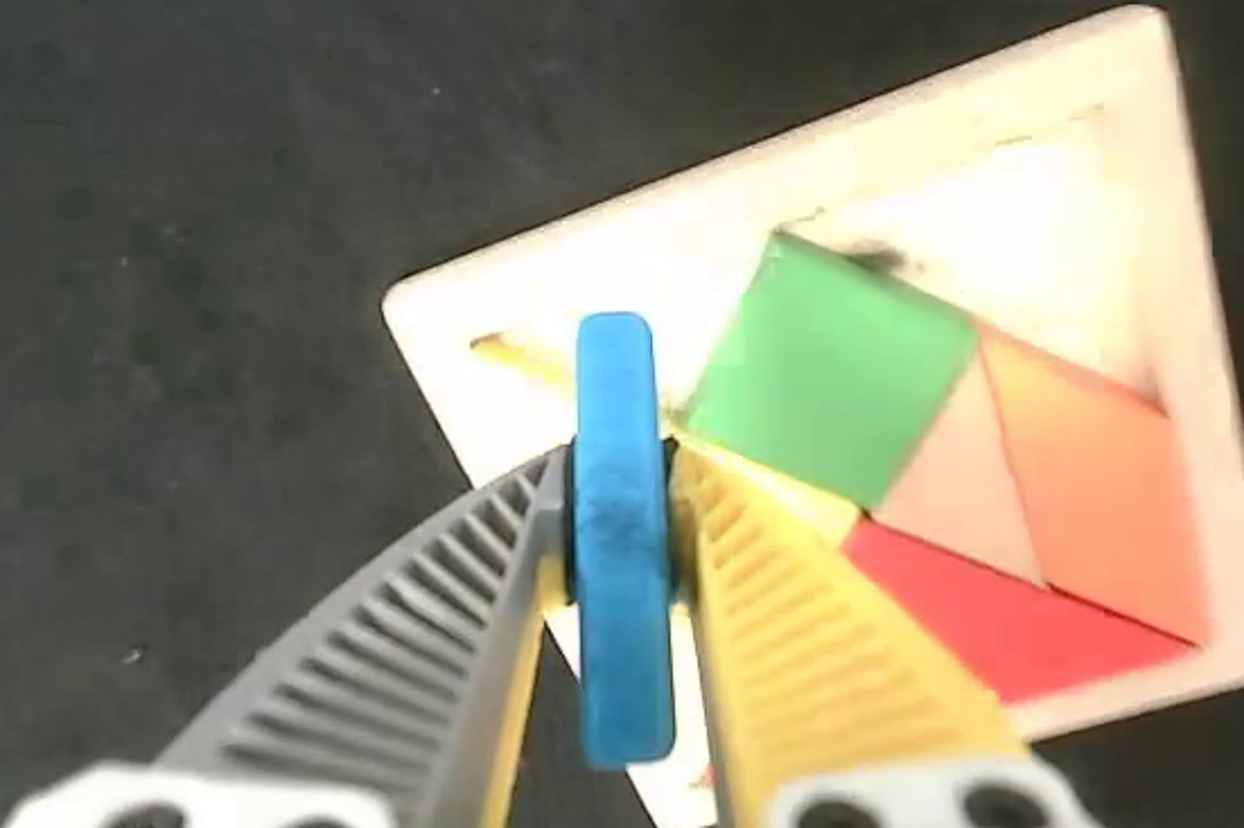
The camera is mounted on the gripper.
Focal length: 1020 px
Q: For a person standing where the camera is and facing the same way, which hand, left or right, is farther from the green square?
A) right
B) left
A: B)
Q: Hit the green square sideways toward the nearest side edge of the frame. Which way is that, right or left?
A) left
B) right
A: B)
